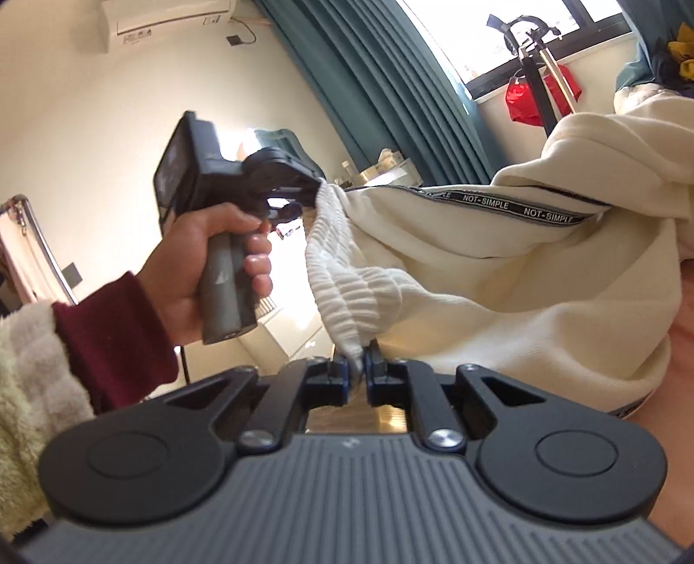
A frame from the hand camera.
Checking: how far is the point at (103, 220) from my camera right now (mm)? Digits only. 1030
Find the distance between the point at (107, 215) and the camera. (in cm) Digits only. 104.1
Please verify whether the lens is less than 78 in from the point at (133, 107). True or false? True.
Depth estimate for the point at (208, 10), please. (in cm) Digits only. 133.7
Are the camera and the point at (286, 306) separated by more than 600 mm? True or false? True.
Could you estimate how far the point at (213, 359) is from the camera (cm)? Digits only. 121.2
